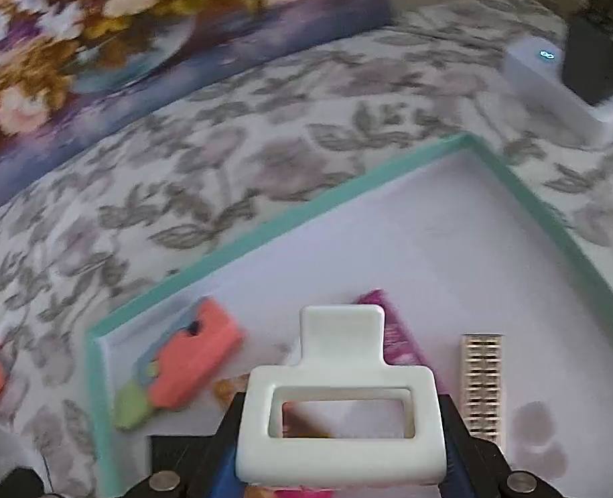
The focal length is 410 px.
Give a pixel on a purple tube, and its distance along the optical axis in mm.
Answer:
[401, 338], 204 mm

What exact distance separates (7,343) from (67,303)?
0.095 meters

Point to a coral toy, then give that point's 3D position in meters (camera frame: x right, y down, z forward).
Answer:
[190,352], at (-0.068, 0.058, 0.226)

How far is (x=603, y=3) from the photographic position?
17.9cm

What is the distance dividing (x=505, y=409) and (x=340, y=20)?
1.292 feet

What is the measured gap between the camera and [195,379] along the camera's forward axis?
0.729ft

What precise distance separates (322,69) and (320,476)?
37.5 centimetres

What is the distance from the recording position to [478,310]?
0.689ft

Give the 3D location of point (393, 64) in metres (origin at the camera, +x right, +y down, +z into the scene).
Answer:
(0.078, -0.175, 0.354)

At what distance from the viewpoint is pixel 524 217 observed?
8.76 inches

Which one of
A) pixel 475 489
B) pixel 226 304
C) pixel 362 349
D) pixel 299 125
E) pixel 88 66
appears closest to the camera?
pixel 475 489

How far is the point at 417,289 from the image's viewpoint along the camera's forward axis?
227 millimetres

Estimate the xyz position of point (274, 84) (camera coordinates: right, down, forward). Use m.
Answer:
(-0.034, -0.164, 0.388)

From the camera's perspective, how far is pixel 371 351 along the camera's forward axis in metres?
0.107

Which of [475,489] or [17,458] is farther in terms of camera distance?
[17,458]

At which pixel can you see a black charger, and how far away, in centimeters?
(585, 77), 22.5 centimeters

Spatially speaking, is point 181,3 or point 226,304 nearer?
point 226,304

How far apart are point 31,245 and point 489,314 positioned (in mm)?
446

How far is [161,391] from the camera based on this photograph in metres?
0.218

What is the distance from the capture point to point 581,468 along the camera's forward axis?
148 millimetres
